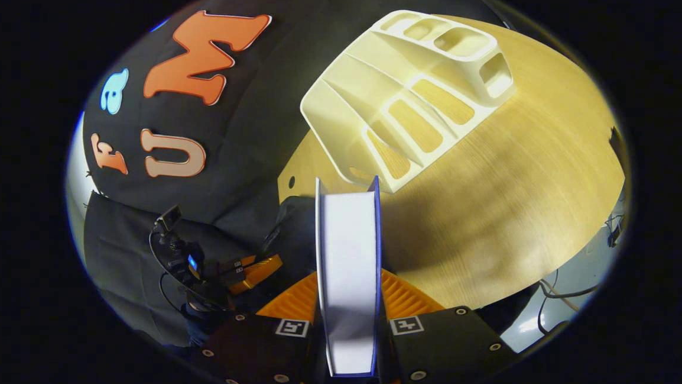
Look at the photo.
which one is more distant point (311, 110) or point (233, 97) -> Point (233, 97).
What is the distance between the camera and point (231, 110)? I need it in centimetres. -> ~46.6 centimeters.
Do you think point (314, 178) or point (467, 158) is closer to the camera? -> Point (467, 158).
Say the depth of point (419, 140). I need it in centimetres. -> ~33.2 centimeters.
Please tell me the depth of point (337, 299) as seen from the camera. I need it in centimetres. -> ~10.1 centimeters.
